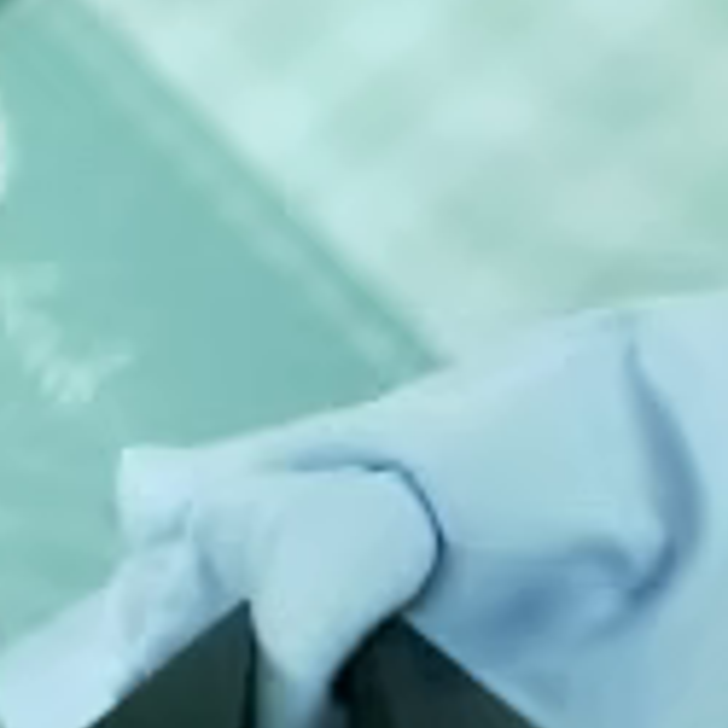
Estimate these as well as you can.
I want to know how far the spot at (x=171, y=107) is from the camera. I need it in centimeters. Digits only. 69.5
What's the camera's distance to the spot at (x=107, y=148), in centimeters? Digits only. 69.8
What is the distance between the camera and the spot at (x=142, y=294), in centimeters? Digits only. 65.2
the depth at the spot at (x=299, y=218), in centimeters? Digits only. 64.0
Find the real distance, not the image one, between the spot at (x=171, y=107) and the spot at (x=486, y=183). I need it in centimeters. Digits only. 18.4
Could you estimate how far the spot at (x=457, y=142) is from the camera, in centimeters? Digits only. 62.8
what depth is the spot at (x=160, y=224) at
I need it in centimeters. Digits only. 66.6
